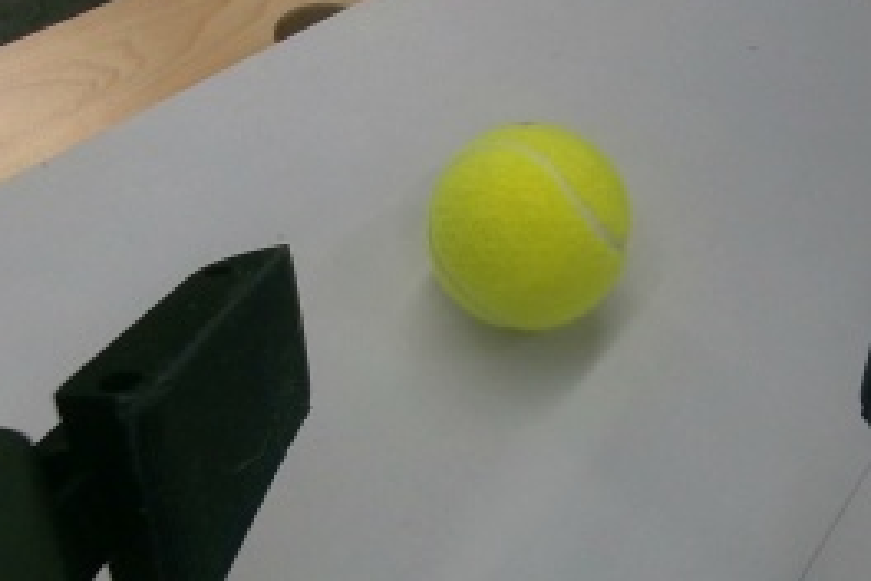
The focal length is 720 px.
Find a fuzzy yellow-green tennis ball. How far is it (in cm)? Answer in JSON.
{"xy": [529, 209], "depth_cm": 20.8}
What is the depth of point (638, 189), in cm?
29.8
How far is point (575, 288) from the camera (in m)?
0.22
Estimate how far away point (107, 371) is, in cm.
7.0
